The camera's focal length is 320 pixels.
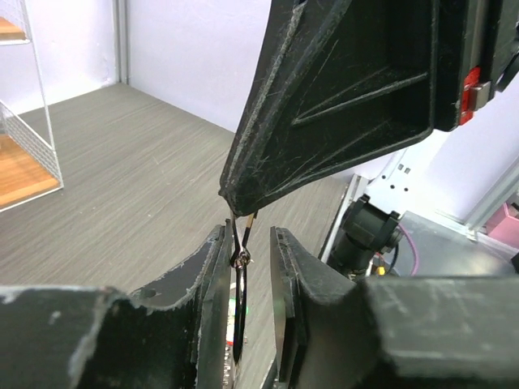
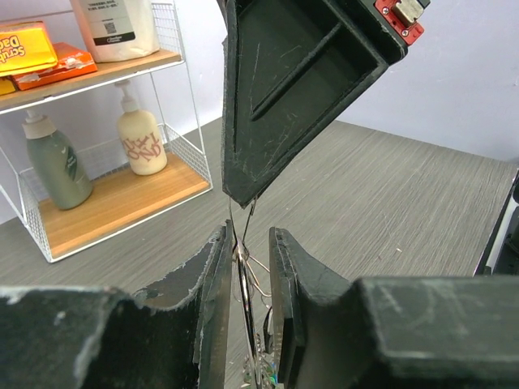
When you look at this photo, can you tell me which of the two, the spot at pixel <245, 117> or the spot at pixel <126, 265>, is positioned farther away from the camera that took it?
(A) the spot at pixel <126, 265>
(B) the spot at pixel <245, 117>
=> A
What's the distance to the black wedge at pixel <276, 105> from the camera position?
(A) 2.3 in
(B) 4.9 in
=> B
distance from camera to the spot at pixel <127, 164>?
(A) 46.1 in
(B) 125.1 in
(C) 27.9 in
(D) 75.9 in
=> C
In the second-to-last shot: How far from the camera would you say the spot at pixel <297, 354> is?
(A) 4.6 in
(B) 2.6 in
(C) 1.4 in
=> B
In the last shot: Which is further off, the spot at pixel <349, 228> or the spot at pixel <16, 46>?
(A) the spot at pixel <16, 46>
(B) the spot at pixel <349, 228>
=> B
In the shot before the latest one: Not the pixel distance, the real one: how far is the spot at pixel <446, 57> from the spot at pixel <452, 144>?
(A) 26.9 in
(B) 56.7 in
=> A
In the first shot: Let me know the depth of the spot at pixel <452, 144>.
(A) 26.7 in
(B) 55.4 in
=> A
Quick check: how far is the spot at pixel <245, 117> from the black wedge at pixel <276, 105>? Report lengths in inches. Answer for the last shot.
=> 0.5 in
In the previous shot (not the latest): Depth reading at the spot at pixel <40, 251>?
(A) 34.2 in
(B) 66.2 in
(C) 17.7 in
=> C
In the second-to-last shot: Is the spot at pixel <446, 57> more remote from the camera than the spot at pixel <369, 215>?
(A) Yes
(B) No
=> B
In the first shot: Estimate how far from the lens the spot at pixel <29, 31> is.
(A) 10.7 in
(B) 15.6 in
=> B
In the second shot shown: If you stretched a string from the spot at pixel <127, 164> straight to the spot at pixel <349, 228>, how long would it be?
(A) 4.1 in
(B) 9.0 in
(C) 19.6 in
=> C
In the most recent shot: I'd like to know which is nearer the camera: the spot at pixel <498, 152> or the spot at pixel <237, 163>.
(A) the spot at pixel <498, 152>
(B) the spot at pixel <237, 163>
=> B
